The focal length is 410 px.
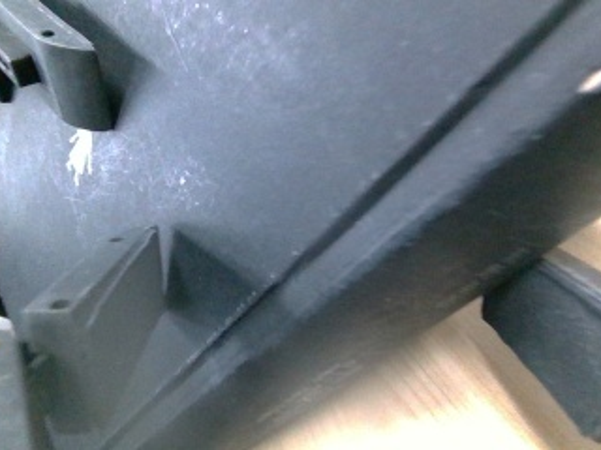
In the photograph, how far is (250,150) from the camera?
6.7 centimetres

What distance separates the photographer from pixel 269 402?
90 mm

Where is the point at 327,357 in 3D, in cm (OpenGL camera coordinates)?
(0.5, -2.6, -8.2)

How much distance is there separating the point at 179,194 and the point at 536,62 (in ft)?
0.208

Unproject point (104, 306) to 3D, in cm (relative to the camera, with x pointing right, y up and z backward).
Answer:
(-3.5, -1.5, -7.2)

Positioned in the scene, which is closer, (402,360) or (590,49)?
(590,49)

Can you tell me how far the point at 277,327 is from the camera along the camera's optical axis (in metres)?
0.074

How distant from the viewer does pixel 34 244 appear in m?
0.150

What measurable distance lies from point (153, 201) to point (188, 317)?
0.089ft

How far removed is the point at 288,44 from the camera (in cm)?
6.1

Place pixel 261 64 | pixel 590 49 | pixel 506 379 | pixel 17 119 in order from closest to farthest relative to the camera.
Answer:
pixel 590 49, pixel 261 64, pixel 506 379, pixel 17 119

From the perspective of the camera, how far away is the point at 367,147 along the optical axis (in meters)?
0.054

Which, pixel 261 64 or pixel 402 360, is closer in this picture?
pixel 261 64

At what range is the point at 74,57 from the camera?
0.252ft

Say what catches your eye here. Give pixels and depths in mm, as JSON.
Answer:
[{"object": "scuffed cover", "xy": [312, 141], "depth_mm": 59}]

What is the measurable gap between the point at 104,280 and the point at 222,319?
2.4 cm

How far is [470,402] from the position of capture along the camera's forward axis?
110 mm

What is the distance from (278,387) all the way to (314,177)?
49mm
